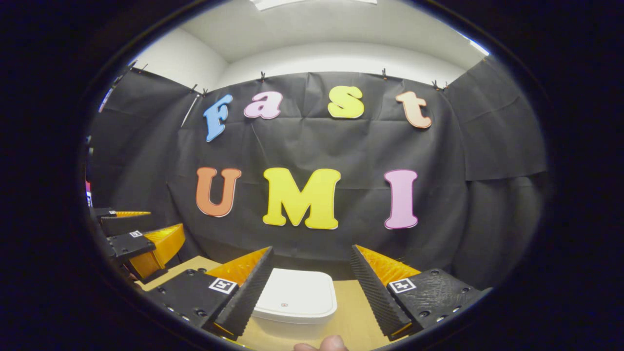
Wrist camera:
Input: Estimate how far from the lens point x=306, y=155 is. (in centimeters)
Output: 69.9
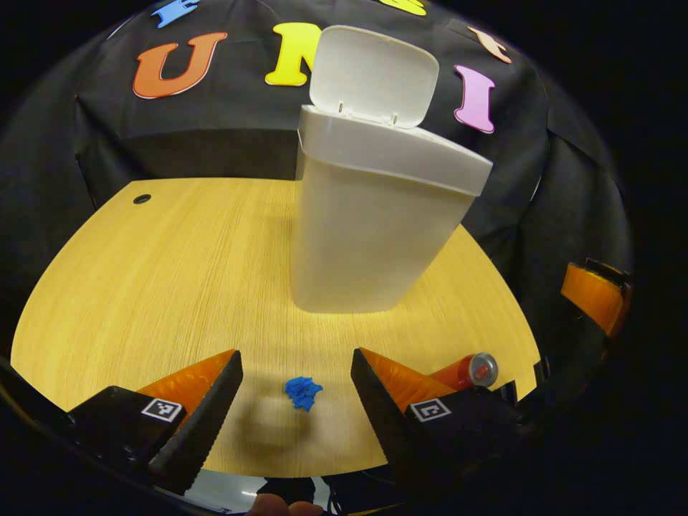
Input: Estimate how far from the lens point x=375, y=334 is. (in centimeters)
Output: 28.8
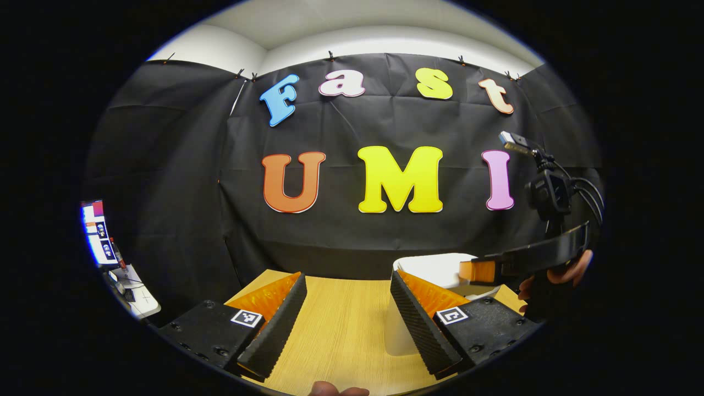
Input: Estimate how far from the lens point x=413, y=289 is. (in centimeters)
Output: 10.5
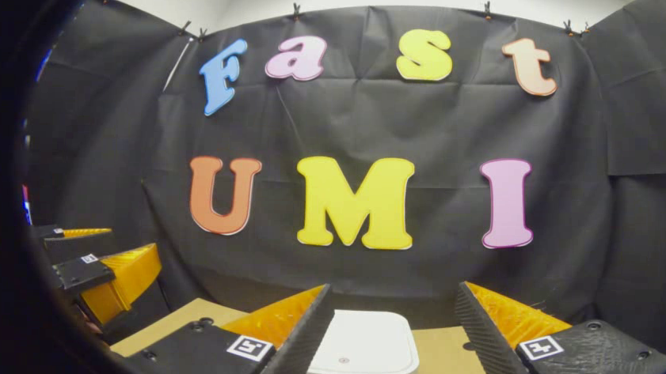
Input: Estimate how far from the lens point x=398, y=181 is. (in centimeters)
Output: 69.7
